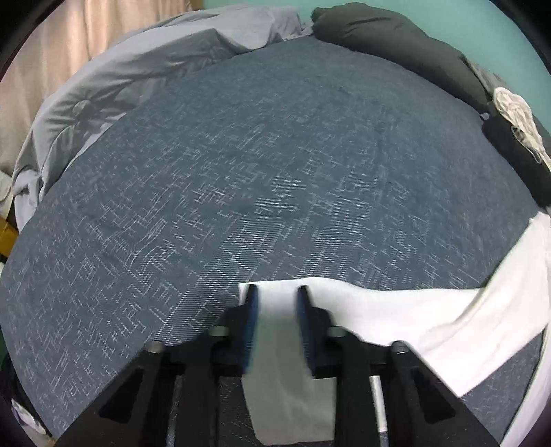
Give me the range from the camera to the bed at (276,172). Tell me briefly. The estimated depth of the bed at (276,172) from the camera is 173 mm.
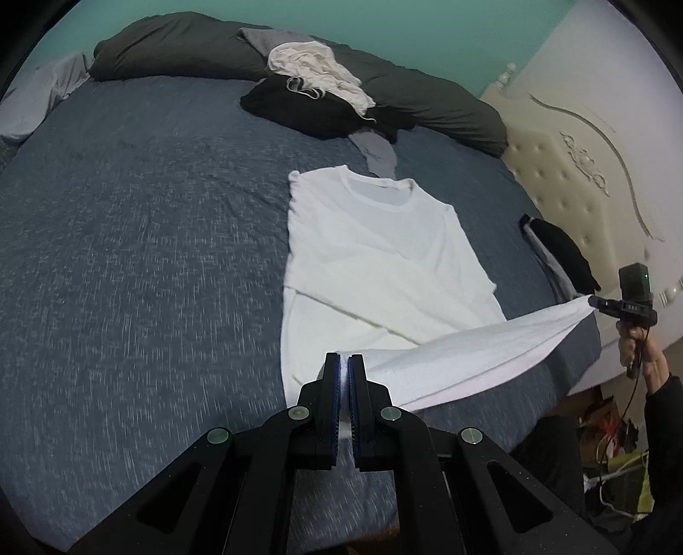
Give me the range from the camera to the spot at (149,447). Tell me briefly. The estimated depth of the spot at (149,447) from the camera is 168 mm.
